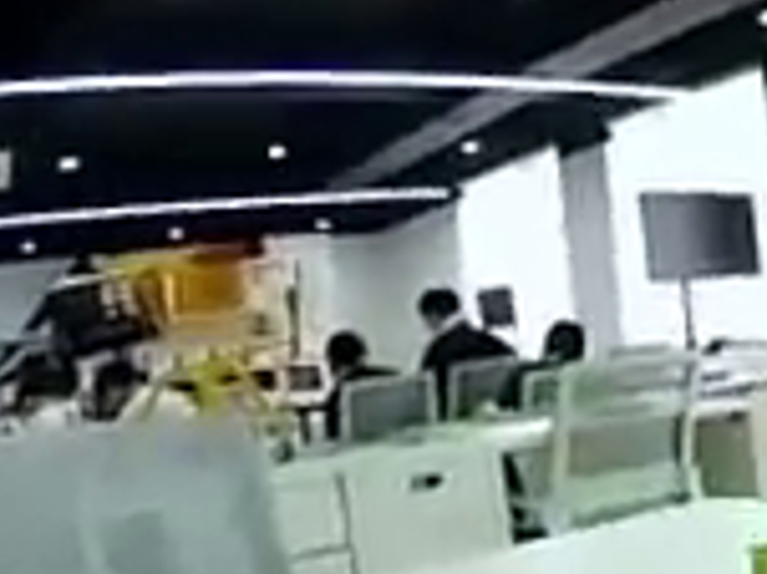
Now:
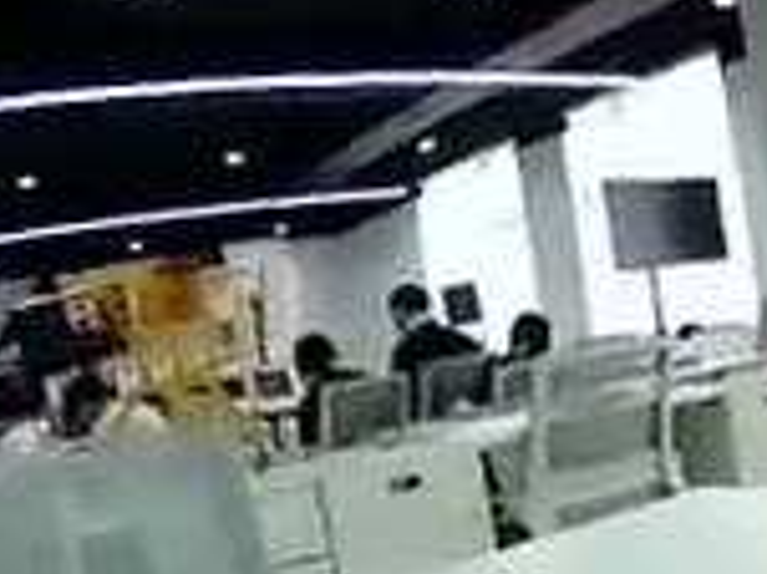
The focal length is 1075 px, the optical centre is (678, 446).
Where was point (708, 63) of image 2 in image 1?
[752, 80]
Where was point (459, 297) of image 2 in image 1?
[495, 300]
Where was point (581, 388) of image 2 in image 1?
[606, 397]
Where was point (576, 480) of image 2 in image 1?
[596, 485]
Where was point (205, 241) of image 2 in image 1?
[245, 232]
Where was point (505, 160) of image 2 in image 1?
[547, 167]
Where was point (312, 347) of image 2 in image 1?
[343, 344]
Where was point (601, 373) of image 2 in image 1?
[628, 383]
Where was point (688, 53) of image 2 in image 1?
[732, 69]
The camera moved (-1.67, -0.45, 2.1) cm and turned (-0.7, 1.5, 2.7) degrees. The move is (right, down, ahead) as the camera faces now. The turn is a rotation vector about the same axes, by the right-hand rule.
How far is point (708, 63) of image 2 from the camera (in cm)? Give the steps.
Match in image 1: (752, 80)
Lens distortion: too large to triangulate
Estimated depth ≈ 553.5 cm
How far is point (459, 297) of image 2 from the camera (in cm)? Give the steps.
Match in image 1: (495, 300)
Lens distortion: small
With the camera's turn undone = (495, 300) rotated by (0.7, -1.5, -2.7) degrees = (459, 295)
Shift in y = 295 - 297 = -2 px, too small to triangulate
Estimated depth ≈ 541.7 cm
